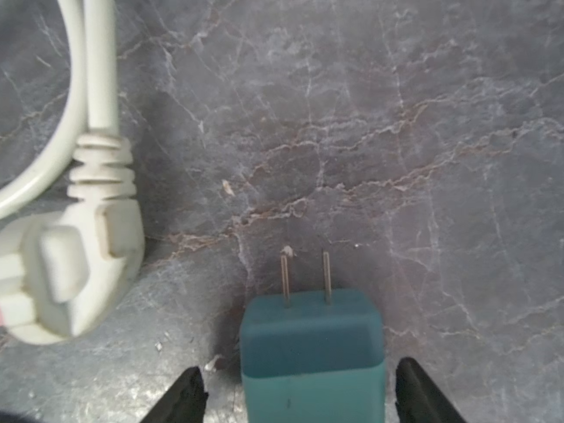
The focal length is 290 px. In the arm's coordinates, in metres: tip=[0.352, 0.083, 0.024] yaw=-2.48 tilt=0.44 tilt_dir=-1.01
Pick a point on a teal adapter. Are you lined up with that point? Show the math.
Teal adapter: at (311, 336)
Going straight down, the gripper lands at: (296, 391)
Error right in the image ≈ 0.004 m
Error up in the image ≈ 0.021 m
Image right, in the arm's axes = (cos(yaw), sin(yaw)) = (cos(-2.48), sin(-2.48)) = (-0.789, -0.614)
Image up, in the arm's axes = (-sin(yaw), cos(yaw)) = (0.614, -0.789)
Move = error right × image right + error up × image up = 0.004 × (-0.789, -0.614) + 0.021 × (0.614, -0.789) = (0.010, -0.019) m
Target = tip + move = (0.352, 0.083) + (0.010, -0.019) = (0.362, 0.064) m
Length of the move = √(0.010² + (-0.019)²) = 0.021 m
Lined up (within 0.02 m)? 0.021 ≥ 0.02, so no
